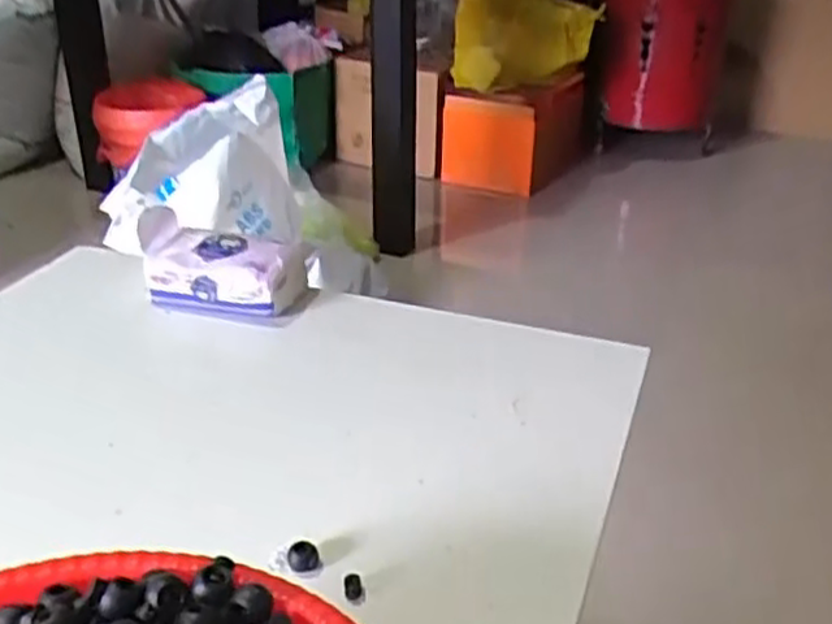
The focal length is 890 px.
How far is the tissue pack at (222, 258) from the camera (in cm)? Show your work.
Opposite edges: (137, 233), (308, 281)
True size ≈ 14.0 cm
Size in pixels = √((308 − 137)² + (281 − 233)²) = 178 px
Depth = focal length × true size / size in pixels = 890 × 14.0 / 178 = 70.0 cm
